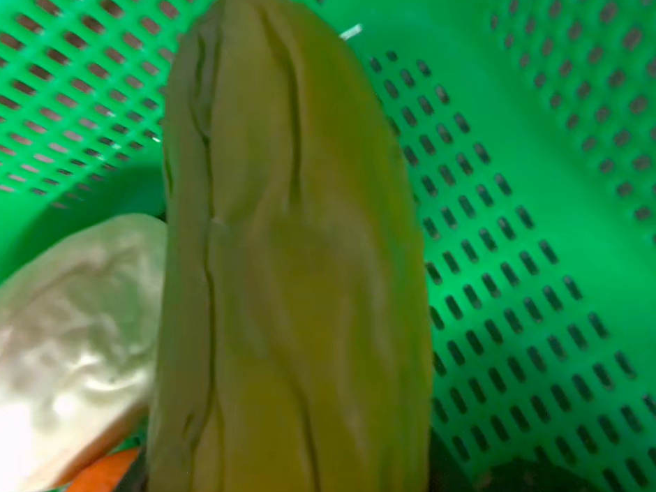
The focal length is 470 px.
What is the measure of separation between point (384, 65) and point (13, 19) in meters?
0.12

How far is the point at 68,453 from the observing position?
138mm

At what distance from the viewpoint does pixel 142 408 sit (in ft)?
0.49

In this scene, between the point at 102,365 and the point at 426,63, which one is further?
the point at 426,63

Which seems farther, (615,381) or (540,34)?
(615,381)

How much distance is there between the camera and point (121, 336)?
147 mm

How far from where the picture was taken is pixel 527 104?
149 mm

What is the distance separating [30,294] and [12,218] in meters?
0.05

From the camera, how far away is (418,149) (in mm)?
163

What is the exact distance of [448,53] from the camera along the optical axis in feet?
0.53

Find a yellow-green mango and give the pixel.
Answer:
[290, 287]

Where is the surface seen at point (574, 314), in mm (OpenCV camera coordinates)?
(73, 18, 152)

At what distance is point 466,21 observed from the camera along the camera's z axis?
0.495ft

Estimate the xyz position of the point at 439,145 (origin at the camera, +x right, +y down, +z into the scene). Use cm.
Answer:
(3.7, -3.3, 16.2)

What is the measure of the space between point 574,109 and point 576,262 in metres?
0.04

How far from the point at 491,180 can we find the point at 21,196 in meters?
0.17

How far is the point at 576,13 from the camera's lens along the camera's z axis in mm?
110
